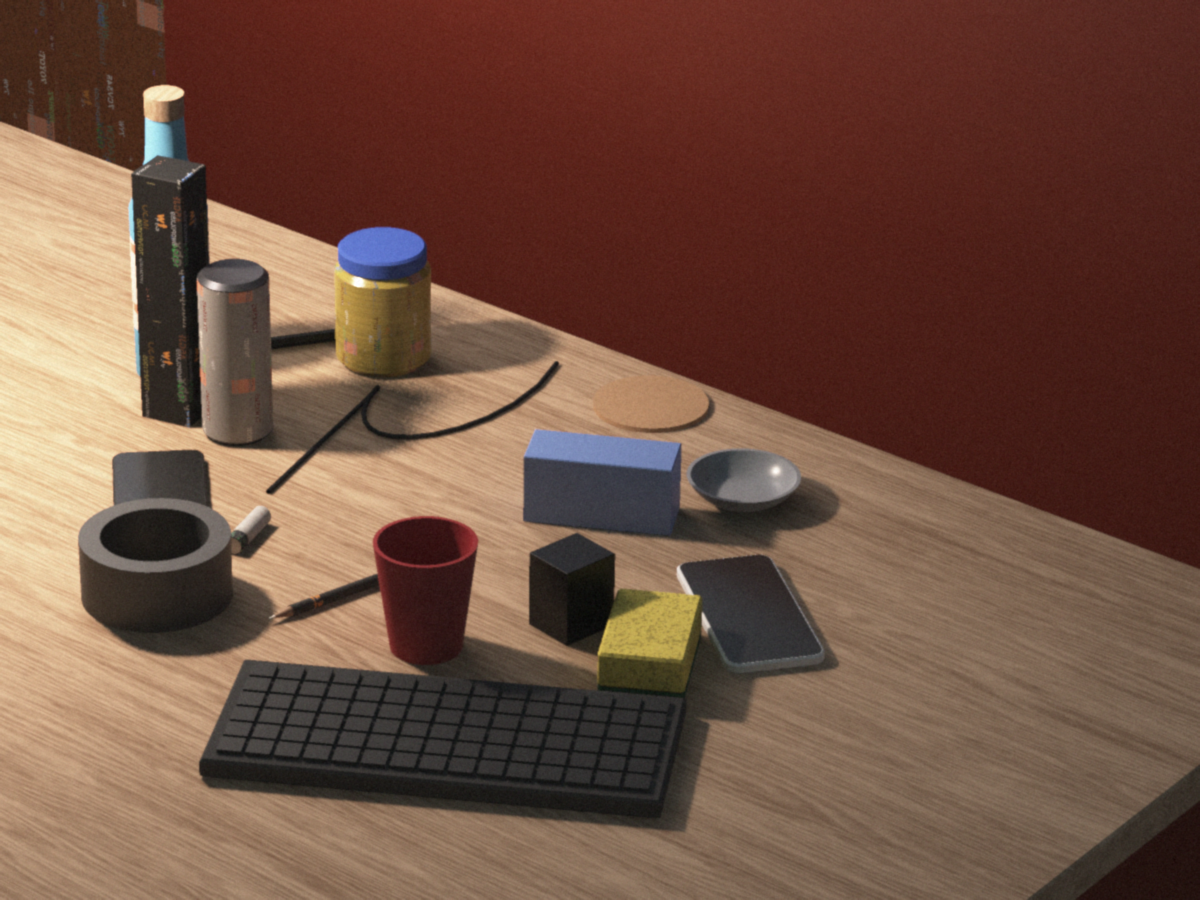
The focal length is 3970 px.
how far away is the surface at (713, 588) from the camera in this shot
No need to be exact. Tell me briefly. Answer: The camera is 278 cm from the surface at (713, 588).
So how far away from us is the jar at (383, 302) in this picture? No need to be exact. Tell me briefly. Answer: The depth is 304 cm.
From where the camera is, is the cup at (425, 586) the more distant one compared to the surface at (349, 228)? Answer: no
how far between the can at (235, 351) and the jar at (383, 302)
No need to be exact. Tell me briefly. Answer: approx 16 cm
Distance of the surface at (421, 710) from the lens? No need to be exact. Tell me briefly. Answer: 261 cm.
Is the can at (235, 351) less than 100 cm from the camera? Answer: no
